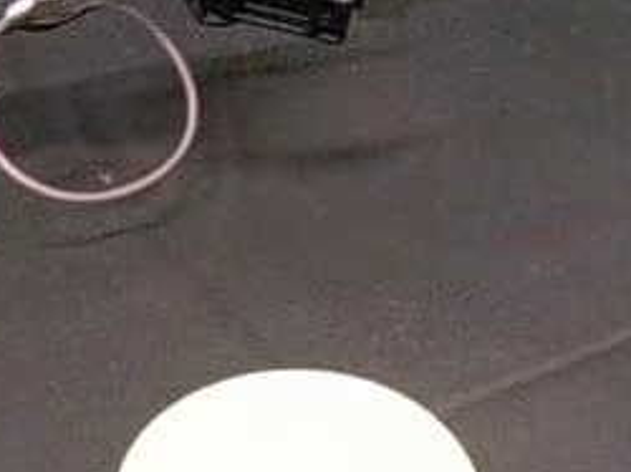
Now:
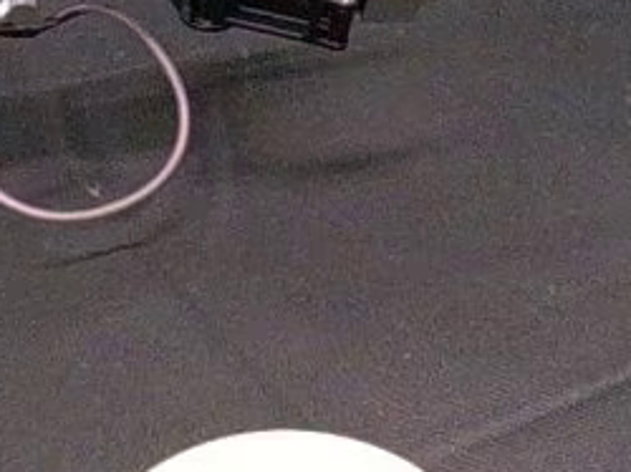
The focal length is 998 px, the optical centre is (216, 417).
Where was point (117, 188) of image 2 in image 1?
[128, 173]
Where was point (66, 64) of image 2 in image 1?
[77, 58]
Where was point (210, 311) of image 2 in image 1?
[217, 287]
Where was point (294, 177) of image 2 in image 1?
[294, 165]
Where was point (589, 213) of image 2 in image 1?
[571, 199]
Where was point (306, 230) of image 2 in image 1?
[306, 214]
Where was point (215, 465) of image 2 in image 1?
[235, 398]
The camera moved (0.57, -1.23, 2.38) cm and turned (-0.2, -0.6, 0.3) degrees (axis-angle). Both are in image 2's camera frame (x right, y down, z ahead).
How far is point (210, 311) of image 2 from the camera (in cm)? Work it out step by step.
Same point in image 1: (217, 287)
Lens distortion: small
Without the rotation = (217, 287) rotated by (0.2, 0.6, -0.3) degrees = (227, 283)
Shift in y = 283 - 311 = -28 px
Pixels from centre = 283 - 417 = -134 px
Depth = (focal length × move down - pixels from centre × move ahead) / shift = (998 × (-1.23) - (-134) × 2.38) / (-28) = (-1227.54 - (-318.92)) / (-28) = -908.62 / (-28) = 32.5 cm
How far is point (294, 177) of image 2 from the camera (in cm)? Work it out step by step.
Same point in image 1: (294, 165)
Lens distortion: small
Without the rotation = (294, 165) rotated by (0.2, 0.6, -0.3) degrees = (303, 161)
Shift in y = 161 - 177 = -16 px
Pixels from centre = 161 - 417 = -256 px
Depth = (focal length × move down - pixels from centre × move ahead) / shift = (998 × (-1.23) - (-256) × 2.38) / (-16) = (-1227.54 - (-609.28)) / (-16) = -618.26 / (-16) = 38.6 cm
